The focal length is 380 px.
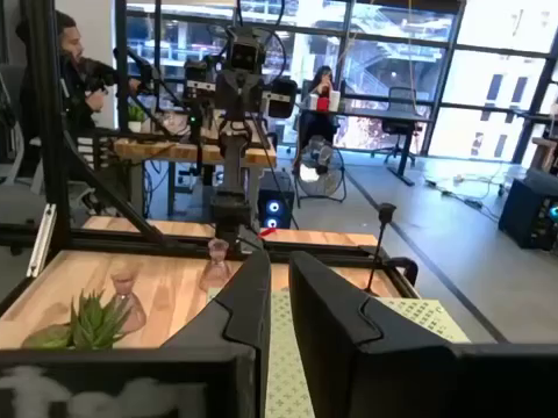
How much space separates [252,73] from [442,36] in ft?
16.20

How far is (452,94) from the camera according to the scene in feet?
16.21

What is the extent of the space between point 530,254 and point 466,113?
98.98 inches

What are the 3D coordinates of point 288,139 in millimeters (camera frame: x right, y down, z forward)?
(99, -757, 4153)

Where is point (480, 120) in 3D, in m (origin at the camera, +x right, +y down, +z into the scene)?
(2.595, -1.151, 5.058)

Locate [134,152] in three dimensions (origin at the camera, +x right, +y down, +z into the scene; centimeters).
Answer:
(-67.8, -26.4, 171.6)

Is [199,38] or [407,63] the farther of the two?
[407,63]

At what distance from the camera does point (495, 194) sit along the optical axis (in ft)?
14.42

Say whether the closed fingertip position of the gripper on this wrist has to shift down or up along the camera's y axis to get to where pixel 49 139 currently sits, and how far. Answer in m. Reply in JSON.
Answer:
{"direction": "up", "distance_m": 0.151}

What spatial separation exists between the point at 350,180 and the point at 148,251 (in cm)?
398.7

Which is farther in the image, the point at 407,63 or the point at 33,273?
the point at 407,63

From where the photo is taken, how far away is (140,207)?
188.0 centimetres

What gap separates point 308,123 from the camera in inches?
158.74

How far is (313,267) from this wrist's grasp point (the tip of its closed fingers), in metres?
0.02

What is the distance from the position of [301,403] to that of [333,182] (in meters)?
3.77

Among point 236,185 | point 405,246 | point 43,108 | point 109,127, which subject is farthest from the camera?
point 405,246

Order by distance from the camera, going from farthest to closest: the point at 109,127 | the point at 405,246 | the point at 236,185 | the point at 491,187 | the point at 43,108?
the point at 491,187
the point at 405,246
the point at 109,127
the point at 236,185
the point at 43,108

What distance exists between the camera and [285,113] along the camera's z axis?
0.63 metres

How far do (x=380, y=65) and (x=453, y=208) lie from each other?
197.9 centimetres

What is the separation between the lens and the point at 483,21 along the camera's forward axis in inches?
185.29

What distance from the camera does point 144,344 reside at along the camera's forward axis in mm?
568

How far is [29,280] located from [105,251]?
6.46 inches

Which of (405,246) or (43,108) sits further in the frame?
(405,246)

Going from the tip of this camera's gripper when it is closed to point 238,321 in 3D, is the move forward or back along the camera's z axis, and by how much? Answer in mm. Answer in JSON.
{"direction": "back", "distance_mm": 44}

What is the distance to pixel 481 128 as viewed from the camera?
16.714 ft

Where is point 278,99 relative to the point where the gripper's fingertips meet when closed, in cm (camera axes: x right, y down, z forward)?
(-0.4, -19.7, 50.8)

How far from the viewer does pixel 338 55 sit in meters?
4.59
